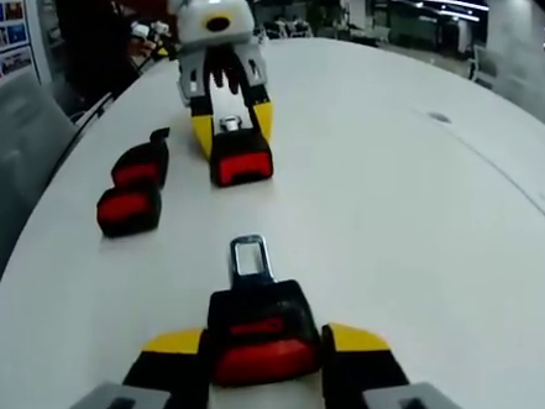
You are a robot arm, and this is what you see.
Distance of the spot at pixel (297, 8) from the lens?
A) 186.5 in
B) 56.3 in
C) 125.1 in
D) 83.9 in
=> A)
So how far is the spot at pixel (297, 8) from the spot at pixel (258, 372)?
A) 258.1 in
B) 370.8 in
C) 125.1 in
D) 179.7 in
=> A)
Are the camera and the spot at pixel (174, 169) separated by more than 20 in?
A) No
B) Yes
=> A)
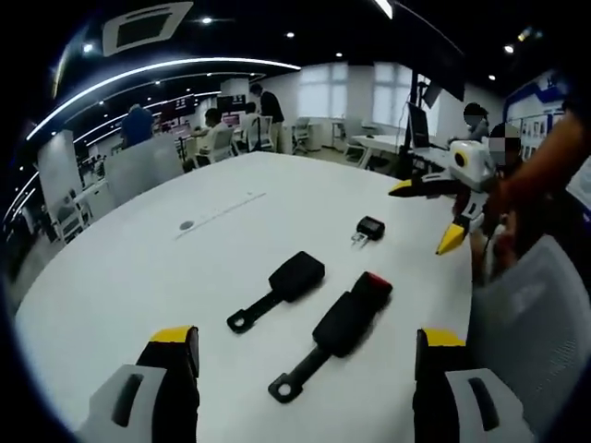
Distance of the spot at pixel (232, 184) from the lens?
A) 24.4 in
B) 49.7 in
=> A)
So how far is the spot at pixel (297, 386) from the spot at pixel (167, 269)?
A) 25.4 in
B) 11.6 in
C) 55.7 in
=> B)
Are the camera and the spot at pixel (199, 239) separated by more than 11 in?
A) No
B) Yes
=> B)
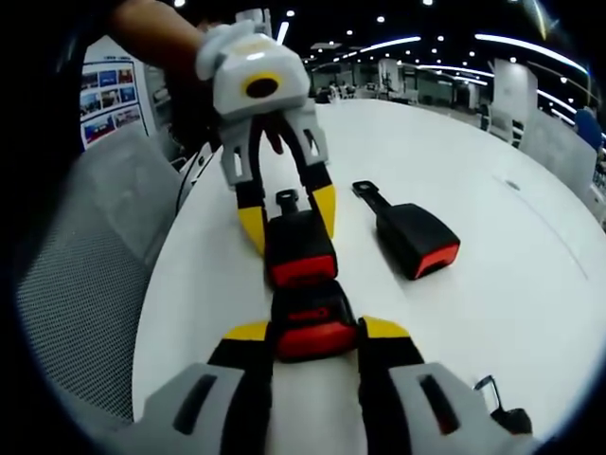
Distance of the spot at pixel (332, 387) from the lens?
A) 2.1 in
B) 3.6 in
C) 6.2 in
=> B)
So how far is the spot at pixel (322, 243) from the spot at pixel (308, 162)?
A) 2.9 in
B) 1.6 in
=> A)
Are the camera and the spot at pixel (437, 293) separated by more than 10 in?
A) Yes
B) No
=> B)
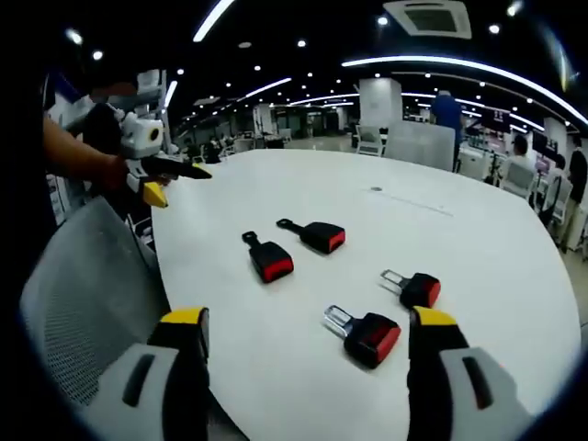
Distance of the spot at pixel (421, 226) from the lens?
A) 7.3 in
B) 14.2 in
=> B)
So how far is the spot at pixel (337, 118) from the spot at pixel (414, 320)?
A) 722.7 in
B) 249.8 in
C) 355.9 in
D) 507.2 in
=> B)
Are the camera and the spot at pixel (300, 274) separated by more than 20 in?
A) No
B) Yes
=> A)
